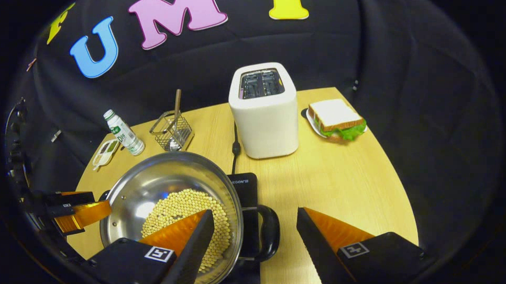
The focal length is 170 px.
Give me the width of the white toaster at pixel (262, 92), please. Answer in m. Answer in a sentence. The white toaster at pixel (262, 92) is approximately 0.113 meters in width.
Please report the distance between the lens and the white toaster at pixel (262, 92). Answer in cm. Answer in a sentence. From where the picture was taken, the white toaster at pixel (262, 92) is about 29.6 centimeters away.
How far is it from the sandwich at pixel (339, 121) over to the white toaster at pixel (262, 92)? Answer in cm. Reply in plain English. Straight-line distance, the sandwich at pixel (339, 121) to the white toaster at pixel (262, 92): 18.8 centimeters.
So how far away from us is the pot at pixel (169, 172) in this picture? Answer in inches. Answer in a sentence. The range from the camera to the pot at pixel (169, 172) is 10.3 inches.
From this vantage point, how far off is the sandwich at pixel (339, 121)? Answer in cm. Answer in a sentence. The sandwich at pixel (339, 121) appears at a camera distance of 34.2 centimeters.
